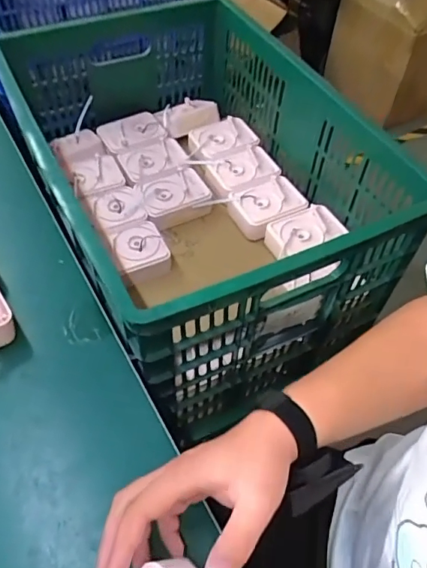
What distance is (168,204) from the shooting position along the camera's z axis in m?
0.853

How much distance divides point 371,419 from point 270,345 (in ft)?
0.870

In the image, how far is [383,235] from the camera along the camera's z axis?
585mm

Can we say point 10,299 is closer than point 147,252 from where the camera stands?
Yes

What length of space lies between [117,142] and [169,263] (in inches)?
12.61

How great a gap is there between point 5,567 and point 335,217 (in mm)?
686

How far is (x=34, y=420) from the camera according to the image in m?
0.496

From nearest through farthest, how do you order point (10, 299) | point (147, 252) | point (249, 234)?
1. point (10, 299)
2. point (147, 252)
3. point (249, 234)

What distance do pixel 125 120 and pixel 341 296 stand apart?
1.932ft

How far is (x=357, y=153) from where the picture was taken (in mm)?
759

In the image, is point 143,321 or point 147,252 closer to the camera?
point 143,321

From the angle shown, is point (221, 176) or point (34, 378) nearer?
point (34, 378)

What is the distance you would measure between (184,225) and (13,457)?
50.2 centimetres

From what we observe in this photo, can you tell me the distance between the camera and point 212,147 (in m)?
0.947

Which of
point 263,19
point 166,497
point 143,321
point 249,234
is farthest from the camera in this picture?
point 263,19

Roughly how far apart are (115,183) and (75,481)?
1.870ft

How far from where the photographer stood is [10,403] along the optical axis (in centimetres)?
50.3

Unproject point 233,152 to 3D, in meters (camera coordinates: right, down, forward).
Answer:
(0.038, -0.253, 0.923)

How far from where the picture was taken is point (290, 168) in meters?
0.893

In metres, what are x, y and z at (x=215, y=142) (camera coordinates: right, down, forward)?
(0.003, -0.282, 0.953)

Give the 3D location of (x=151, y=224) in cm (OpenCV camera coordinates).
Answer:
(-10.7, -10.3, 82.6)

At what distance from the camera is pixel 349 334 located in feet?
2.695

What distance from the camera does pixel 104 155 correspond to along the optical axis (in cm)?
92.5
